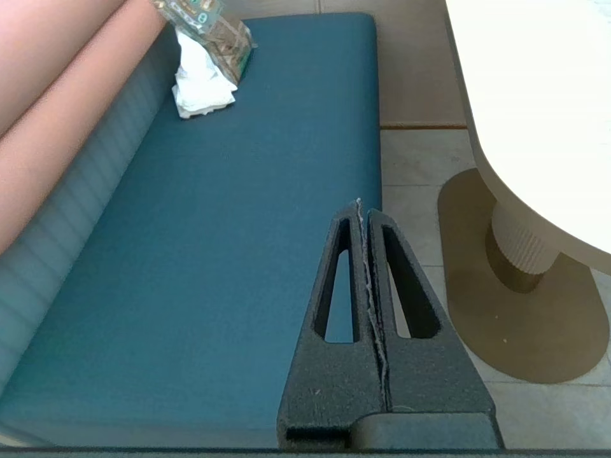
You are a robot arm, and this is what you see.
**I need to know if the point at column 135, row 112 is closer than 2 m to the camera.
[a] Yes [b] No**
a

**Could you work out the distance between the point at column 461, row 278 and the point at column 95, row 395?
[a] 1.49 m [b] 0.94 m**
b

**What's the depth to the point at column 95, row 395?
[a] 0.37 m [b] 0.95 m [c] 1.52 m [d] 0.60 m**
d

**Depth check: which is nearer the camera, the point at column 583, row 183 or the point at column 520, row 292?
[a] the point at column 520, row 292 [b] the point at column 583, row 183**
b

**What's the z-distance of the point at column 450, row 246 from the camera?
[a] 0.85 m [b] 1.24 m**
b

**I'm wondering how far the point at column 135, row 112 is from the point at column 583, row 183.
[a] 0.89 m [b] 1.49 m**
a

**Give an estimate of the distance between the point at column 450, row 246 and the point at column 485, row 340.
[a] 0.31 m [b] 0.51 m**
a

